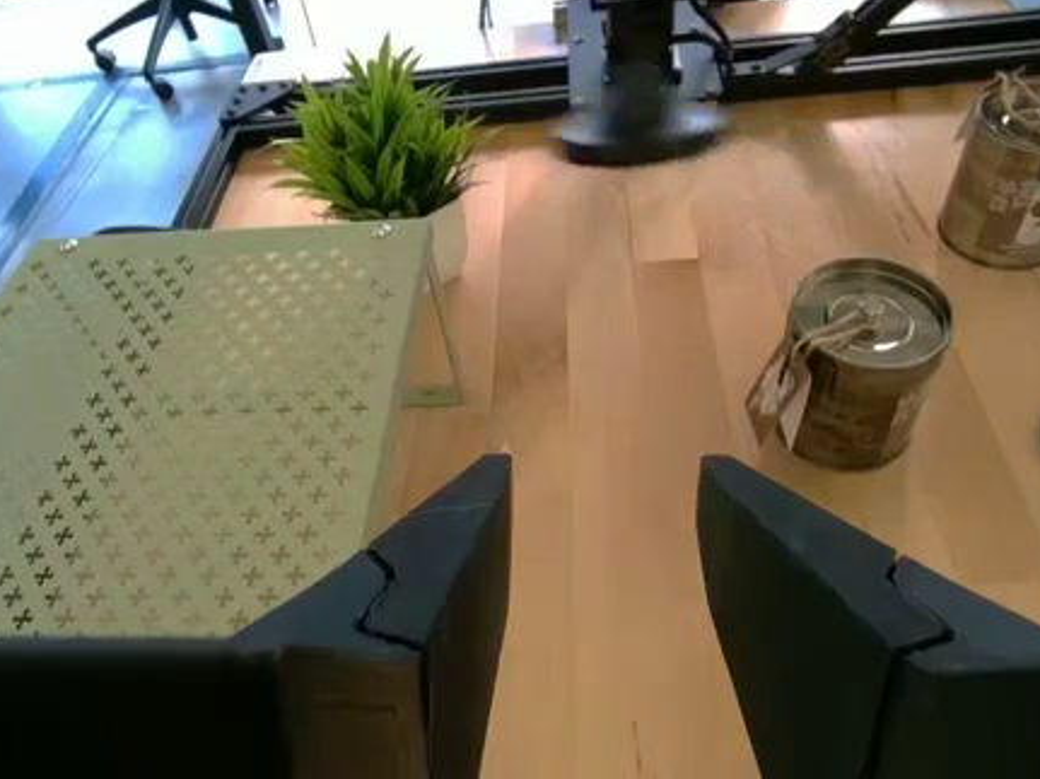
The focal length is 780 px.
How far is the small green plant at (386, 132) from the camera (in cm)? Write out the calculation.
Actual size: about 11.0 cm
Edges: (294, 112), (471, 151)
Size in the image = sqrt((471 - 294)^2 + (151 - 112)^2) = 181 px
Distance from the camera = focal length * actual size / size in the image = 780 * 11.0 / 181 = 47.4 cm
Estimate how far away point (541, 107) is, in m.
0.69
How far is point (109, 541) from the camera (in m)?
0.29
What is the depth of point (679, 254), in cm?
55.5
